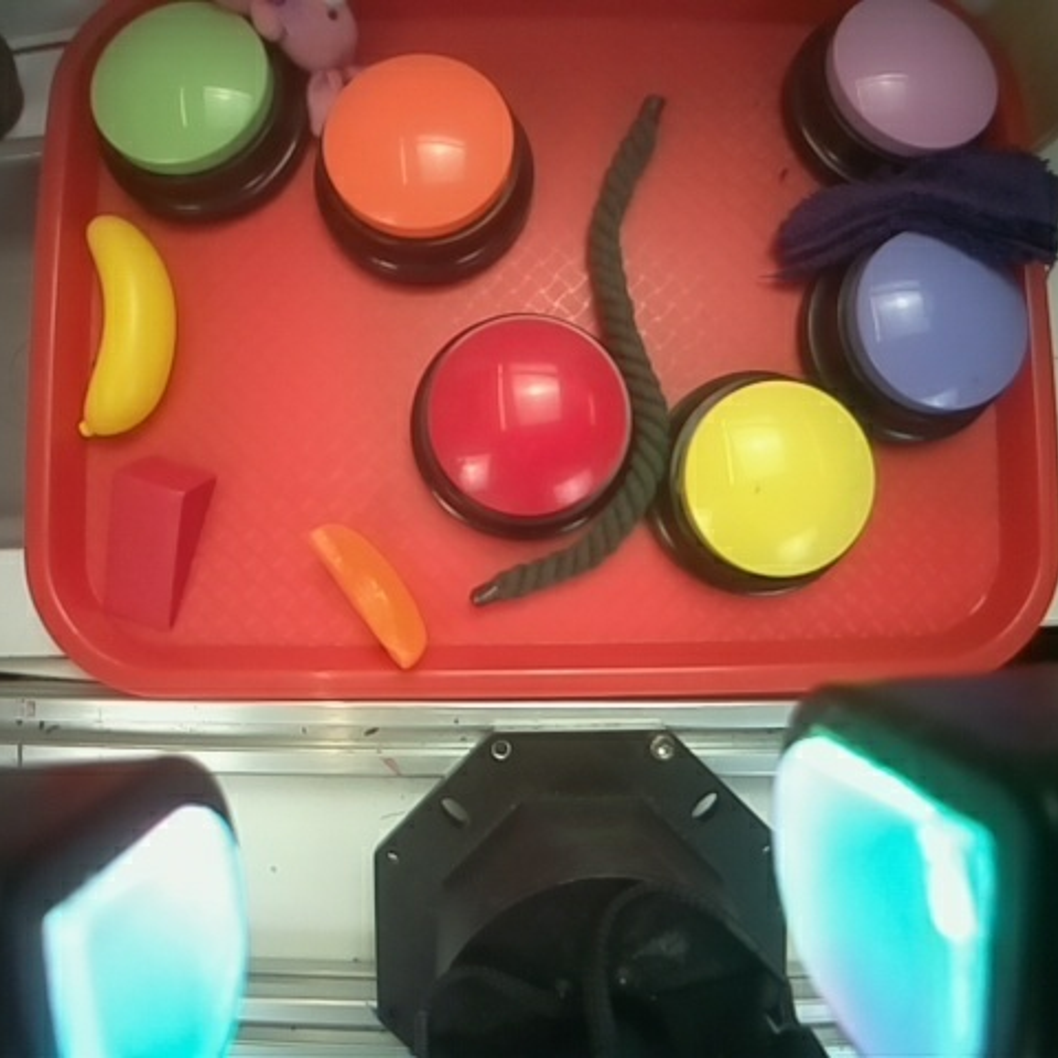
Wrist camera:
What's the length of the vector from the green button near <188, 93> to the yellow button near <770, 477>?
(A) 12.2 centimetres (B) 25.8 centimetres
B
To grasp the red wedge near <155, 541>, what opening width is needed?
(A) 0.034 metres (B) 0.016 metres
A
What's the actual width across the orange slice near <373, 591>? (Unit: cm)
2.0 centimetres.
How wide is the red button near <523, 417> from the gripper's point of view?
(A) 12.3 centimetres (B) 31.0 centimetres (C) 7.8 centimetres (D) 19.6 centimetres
C
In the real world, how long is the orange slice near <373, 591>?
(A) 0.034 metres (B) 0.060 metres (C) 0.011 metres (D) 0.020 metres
B
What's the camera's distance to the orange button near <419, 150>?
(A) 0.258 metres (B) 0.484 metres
A
